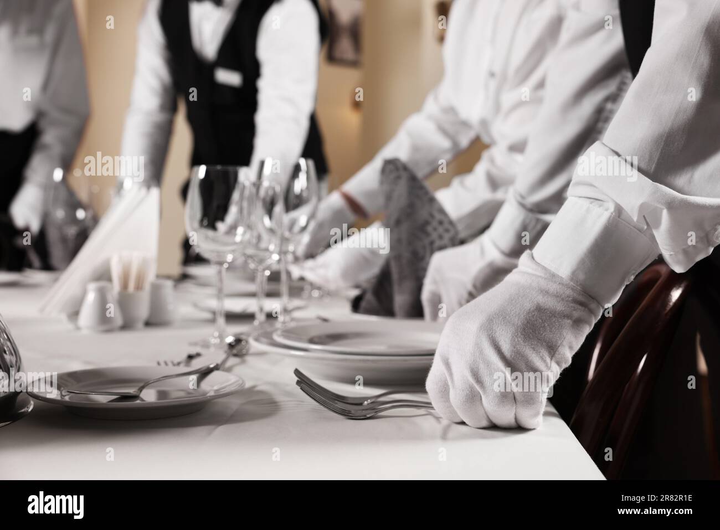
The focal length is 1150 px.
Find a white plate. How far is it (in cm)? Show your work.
Position in the image: (131, 379)
Edges: (29, 394), (243, 385)
Span in the image = √((243 - 29)² + (394 - 385)²) = 214 px
True span ≈ 17.1 cm
Distance = focal length · true span / span in the image = 1150 · 17.1 / 214 = 91.9 cm
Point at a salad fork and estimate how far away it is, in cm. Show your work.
Position in the image: (362, 408)
Edges: (297, 385), (431, 408)
Span in the image = √((431 - 297)² + (408 - 385)²) = 136 px
True span ≈ 10.6 cm
Distance = focal length · true span / span in the image = 1150 · 10.6 / 136 = 89.6 cm
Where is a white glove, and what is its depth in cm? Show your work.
Position in the image: (510, 348)
Edges: (446, 418), (570, 283)
Span in the image = √((570 - 446)² + (418 - 283)²) = 183 px
True span ≈ 13.9 cm
Distance = focal length · true span / span in the image = 1150 · 13.9 / 183 = 87.3 cm
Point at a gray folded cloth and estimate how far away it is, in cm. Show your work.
Position in the image: (406, 244)
Edges: (393, 314), (417, 178)
Span in the image = √((417 - 393)² + (314 - 178)²) = 138 px
True span ≈ 17.5 cm
Distance = focal length · true span / span in the image = 1150 · 17.5 / 138 = 145.8 cm
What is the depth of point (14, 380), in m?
0.85
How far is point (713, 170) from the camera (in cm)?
95.8
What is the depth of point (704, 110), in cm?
96.0
